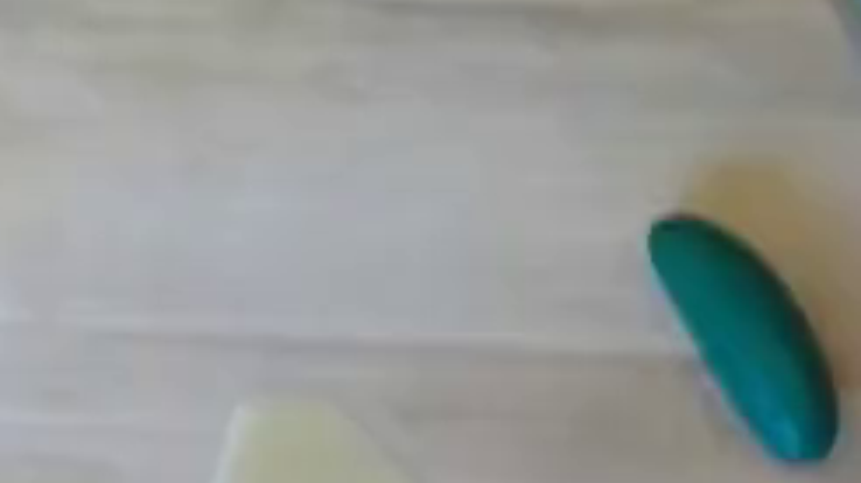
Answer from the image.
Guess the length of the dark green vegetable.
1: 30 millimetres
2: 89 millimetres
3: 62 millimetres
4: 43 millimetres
2
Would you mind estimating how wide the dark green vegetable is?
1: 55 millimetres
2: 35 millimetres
2
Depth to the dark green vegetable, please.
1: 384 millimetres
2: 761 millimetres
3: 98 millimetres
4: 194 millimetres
1
